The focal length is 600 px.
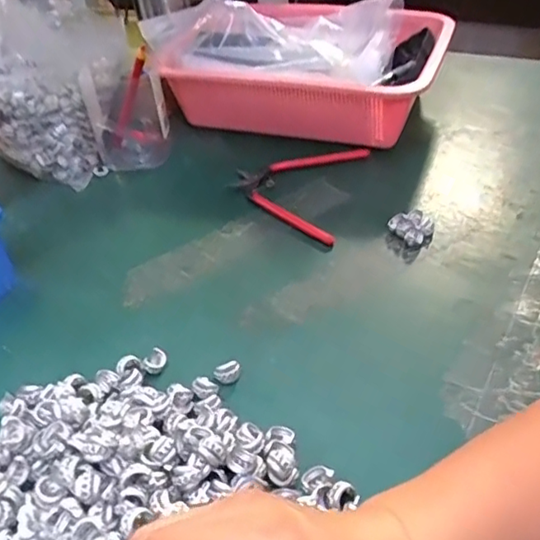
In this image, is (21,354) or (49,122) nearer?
(21,354)

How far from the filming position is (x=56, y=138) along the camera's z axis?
0.59 m

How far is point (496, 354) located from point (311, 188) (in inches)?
9.46

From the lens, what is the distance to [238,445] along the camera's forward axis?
1.148 ft

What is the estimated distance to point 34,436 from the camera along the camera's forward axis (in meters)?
0.36

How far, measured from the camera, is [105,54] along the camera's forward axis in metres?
0.63

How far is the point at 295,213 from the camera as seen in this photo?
1.754ft

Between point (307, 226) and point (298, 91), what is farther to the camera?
point (298, 91)

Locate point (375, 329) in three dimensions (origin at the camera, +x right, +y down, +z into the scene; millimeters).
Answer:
(73, 41, 413)

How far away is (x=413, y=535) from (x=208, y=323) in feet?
0.78

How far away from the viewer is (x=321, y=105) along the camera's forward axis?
57.8cm

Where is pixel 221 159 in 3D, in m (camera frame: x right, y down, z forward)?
(-0.051, -0.117, 0.628)

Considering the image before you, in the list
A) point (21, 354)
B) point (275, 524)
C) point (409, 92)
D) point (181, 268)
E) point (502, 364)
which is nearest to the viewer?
point (275, 524)

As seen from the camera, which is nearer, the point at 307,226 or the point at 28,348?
the point at 28,348

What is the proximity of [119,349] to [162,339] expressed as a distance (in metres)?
0.03

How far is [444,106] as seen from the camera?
2.142ft

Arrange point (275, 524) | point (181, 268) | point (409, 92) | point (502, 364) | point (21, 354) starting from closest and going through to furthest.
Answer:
point (275, 524) → point (502, 364) → point (21, 354) → point (181, 268) → point (409, 92)

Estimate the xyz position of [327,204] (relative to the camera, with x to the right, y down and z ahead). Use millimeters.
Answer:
(53, -61, 549)

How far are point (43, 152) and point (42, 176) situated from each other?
0.03m

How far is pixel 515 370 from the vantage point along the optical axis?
395 millimetres

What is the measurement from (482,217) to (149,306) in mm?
297

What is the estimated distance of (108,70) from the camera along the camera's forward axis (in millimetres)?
631

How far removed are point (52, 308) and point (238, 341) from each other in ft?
0.52
